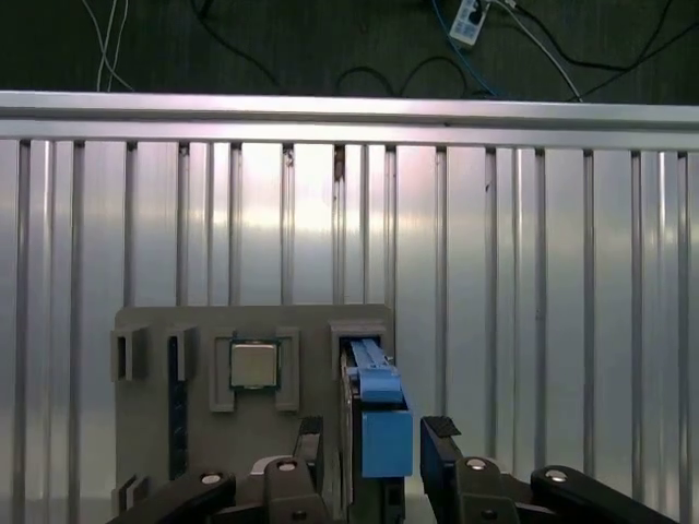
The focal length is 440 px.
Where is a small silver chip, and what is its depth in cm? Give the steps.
Location: (253, 360)
Edges: (230, 365), (276, 365)
Size in the image = 276 - 230 = 46 px
Actual size: about 3.3 cm
Distance = focal length * actual size / size in the image = 440 * 3.3 / 46 = 31.6 cm
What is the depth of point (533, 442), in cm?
33.9
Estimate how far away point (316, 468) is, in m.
0.115
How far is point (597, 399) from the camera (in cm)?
34.1
